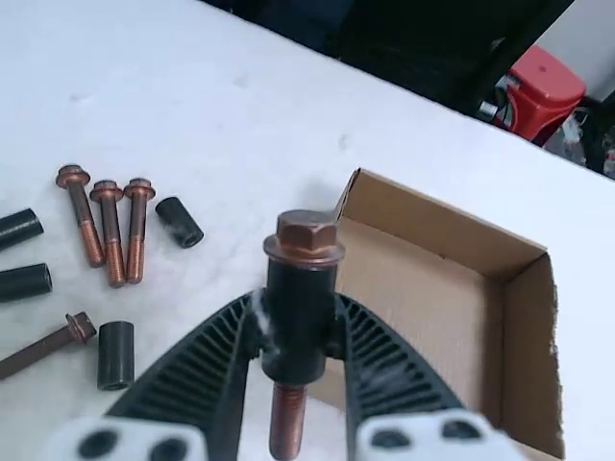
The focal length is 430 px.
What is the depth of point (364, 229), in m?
0.379
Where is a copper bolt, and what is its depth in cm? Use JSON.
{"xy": [71, 178], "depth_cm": 30.5}
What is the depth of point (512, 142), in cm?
52.0
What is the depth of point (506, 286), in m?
0.387
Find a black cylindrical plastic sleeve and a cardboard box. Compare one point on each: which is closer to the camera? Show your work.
Black cylindrical plastic sleeve: pixel (180, 225), depth ≈ 30.8 cm
Cardboard box: pixel (462, 287), depth ≈ 37.5 cm
Comparison: 30.8 < 37.5
Closer: black cylindrical plastic sleeve
